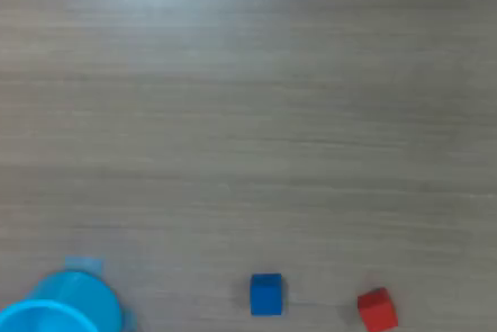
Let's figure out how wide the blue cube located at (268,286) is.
About 2.7 centimetres.
